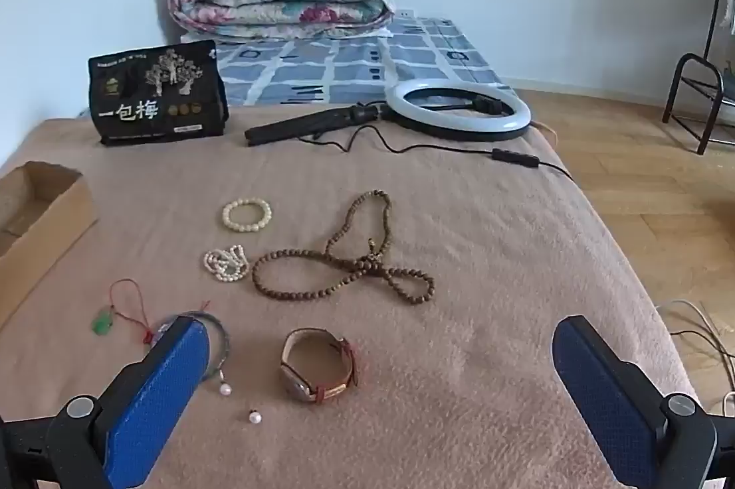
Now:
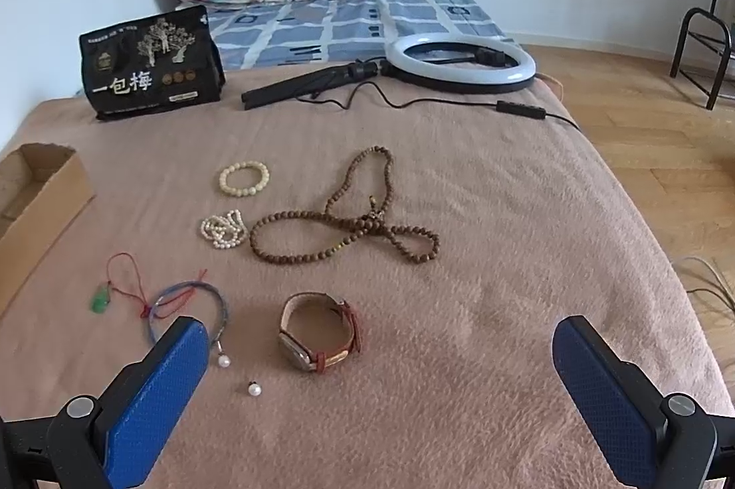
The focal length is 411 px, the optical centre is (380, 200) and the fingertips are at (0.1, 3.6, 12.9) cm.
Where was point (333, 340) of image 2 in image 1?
[332, 373]
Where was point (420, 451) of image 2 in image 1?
[413, 479]
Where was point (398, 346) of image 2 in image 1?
[393, 381]
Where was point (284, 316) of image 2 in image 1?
[285, 350]
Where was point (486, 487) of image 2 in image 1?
out of view
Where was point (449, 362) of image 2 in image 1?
[442, 398]
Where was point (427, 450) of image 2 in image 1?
[420, 479]
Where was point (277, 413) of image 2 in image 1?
[277, 439]
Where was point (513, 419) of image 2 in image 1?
[501, 451]
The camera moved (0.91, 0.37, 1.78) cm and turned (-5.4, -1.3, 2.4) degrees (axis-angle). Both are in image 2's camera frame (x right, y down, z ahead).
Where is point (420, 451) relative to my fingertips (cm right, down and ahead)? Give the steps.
In image 1: (413, 479)
Lens distortion: too large to triangulate
Depth by eye ≈ 21.6 cm
Right of the camera ≈ 2.4 cm
Down from the camera ≈ 15.4 cm
Offset = (right, down, depth) − fingertips = (2.4, 15.4, 21.6) − (0.1, 3.6, 12.9) = (2.3, 11.8, 8.7) cm
Between the fingers? no
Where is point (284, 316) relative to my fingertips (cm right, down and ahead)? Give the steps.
In image 1: (285, 350)
Lens distortion: too large to triangulate
Depth by eye ≈ 27.9 cm
Right of the camera ≈ -6.9 cm
Down from the camera ≈ 8.3 cm
Offset = (right, down, depth) − fingertips = (-6.9, 8.3, 27.9) − (0.1, 3.6, 12.9) = (-7.0, 4.7, 15.0) cm
Between the fingers? no
